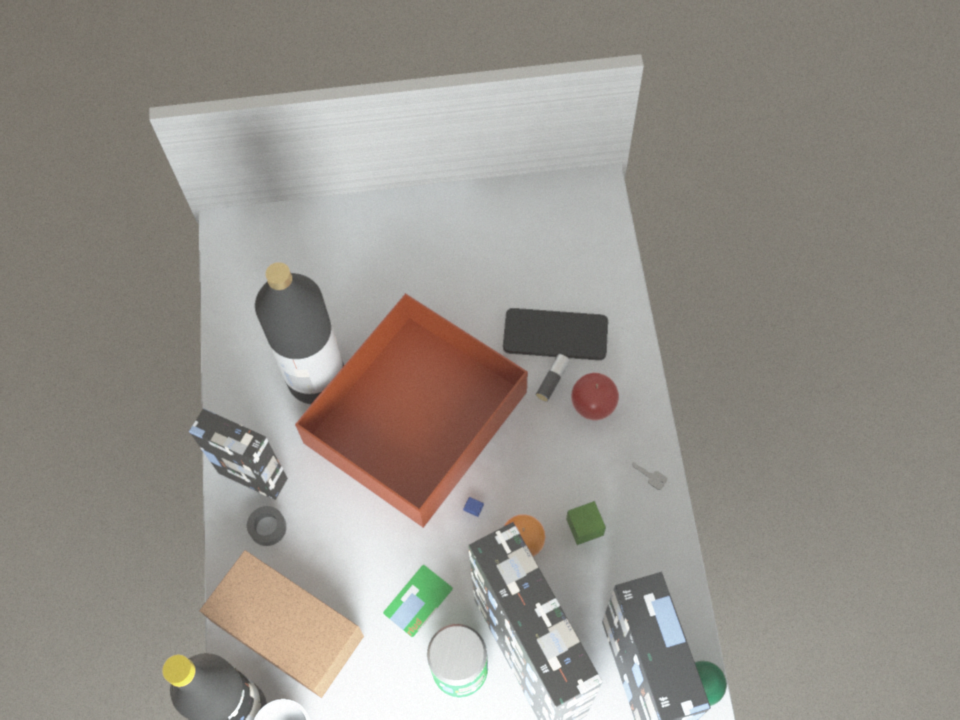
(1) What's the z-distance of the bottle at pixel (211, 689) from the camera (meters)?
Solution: ~1.27 m.
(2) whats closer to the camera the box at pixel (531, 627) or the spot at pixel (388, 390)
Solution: The box at pixel (531, 627).
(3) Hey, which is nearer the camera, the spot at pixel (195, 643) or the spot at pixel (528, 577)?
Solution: The spot at pixel (528, 577).
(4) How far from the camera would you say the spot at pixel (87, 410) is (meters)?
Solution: ~2.46 m.
